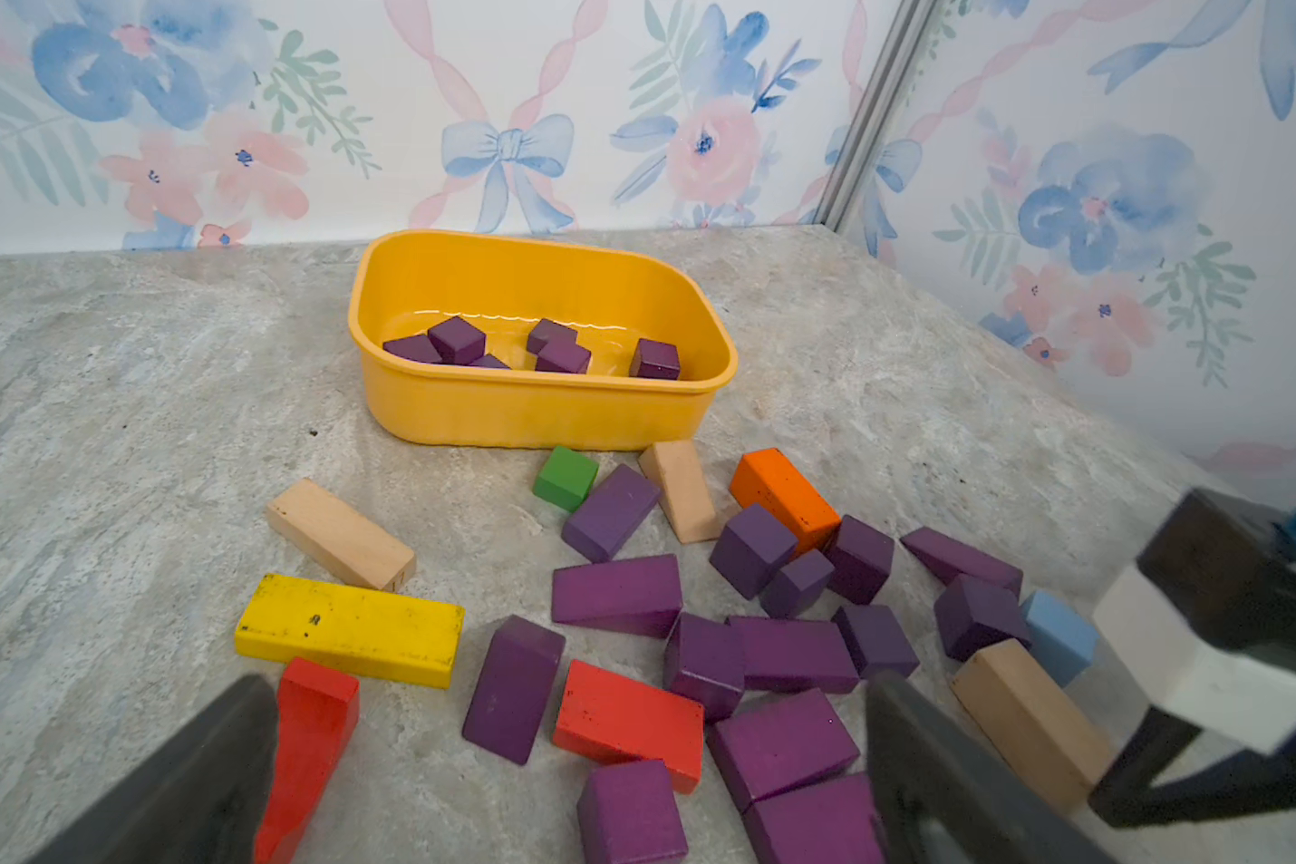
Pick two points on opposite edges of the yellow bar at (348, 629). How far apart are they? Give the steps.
True span ≈ 9.0 cm
Endpoints: (244, 612), (456, 647)
Span in pixels = √((456 − 244)² + (647 − 612)²) = 215 px
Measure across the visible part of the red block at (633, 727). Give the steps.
True span ≈ 6.0 cm
Endpoints: (562, 703), (703, 752)
Span in pixels = √((703 − 562)² + (752 − 703)²) = 149 px
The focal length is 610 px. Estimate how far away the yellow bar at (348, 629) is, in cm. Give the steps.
Distance = focal length × true span ÷ span in pixels = 610 × 9.0 ÷ 215 = 25.5 cm
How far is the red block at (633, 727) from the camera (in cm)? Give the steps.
Distance = focal length × true span ÷ span in pixels = 610 × 6.0 ÷ 149 = 24.6 cm
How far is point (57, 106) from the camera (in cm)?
43.3
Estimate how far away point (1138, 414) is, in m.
0.614
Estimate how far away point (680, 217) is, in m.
0.767
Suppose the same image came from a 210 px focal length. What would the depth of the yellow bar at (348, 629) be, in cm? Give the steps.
Distance = focal length × true span ÷ span in pixels = 210 × 9.0 ÷ 215 = 8.8 cm
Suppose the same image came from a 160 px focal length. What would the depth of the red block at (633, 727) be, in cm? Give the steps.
Distance = focal length × true span ÷ span in pixels = 160 × 6.0 ÷ 149 = 6.4 cm
